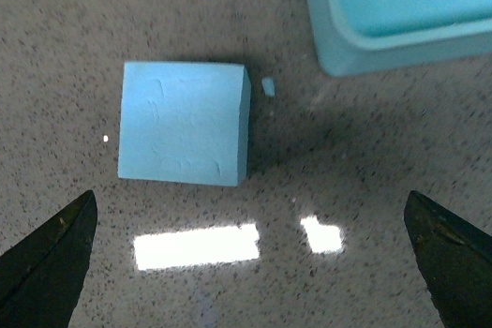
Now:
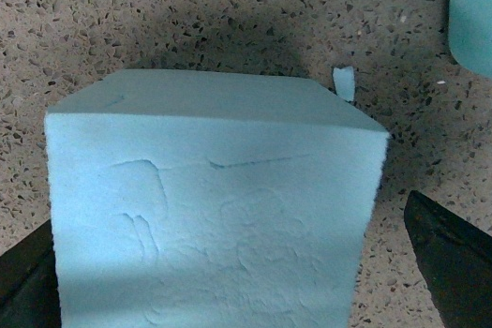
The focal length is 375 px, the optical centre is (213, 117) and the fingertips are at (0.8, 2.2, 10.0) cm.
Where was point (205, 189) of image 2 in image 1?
[177, 90]
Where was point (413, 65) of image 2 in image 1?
[305, 76]
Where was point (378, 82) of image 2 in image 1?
[287, 86]
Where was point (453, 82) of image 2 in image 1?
[327, 84]
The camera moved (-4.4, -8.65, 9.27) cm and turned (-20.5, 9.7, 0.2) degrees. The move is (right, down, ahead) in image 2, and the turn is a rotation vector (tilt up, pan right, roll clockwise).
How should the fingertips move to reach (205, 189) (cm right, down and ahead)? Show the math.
Match in image 1: (177, 90)
Lens distortion: small
Corrected for the turn = (177, 90) rotated by (20.5, -9.7, -0.2) degrees = (103, -58)
Disparity in y = -58 − 189 = -247 px
Pixels from centre = -58 − 117 = -175 px
Depth = (focal length × move down − pixels from centre × move ahead) / disparity = (375 × (-8.65) − (-175) × 9.27) / (-247) = (-3243.75 − (-1622.25)) / (-247) = -1621.5 / (-247) = 6.6 cm
Right of the camera = (x − centre x) × depth / focal length = (205 − 213) × 6.6 / 375 = -0.1 cm
Down from the camera = (y − centre y) × depth / focal length = (189 − 117) × 6.6 / 375 = 1.3 cm
From the fingertips = (right, down, depth) − fingertips = (-0.1, 1.3, 6.6) − (0.8, 2.2, 10.0) = (-0.9, -0.9, -3.4) cm
Would the fingertips close on that exact spot? no
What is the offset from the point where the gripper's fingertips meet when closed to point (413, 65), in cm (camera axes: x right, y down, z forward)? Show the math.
Match in image 1: (305, 76)
Lens distortion: small
Corrected for the turn = (305, 76) rotated by (20.5, -9.7, -0.2) degrees = (245, -69)
Disparity in x = 245 − 413 = -168 px
Pixels from centre = 245 − 213 = 32 px
Depth = (focal length × move right − pixels from centre × move ahead) / disparity = (375 × (-4.4) − 32 × 9.27) / (-168) = (-1650 − 296.64) / (-168) = -1946.64 / (-168) = 11.6 cm
Right of the camera = (x − centre x) × depth / focal length = (413 − 213) × 11.6 / 375 = 6.2 cm
Down from the camera = (y − centre y) × depth / focal length = (65 − 117) × 11.6 / 375 = -1.6 cm
From the fingertips = (right, down, depth) − fingertips = (6.2, -1.6, 11.6) − (0.8, 2.2, 10.0) = (5.4, -3.8, 1.6) cm
Would the fingertips close on that exact spot? no
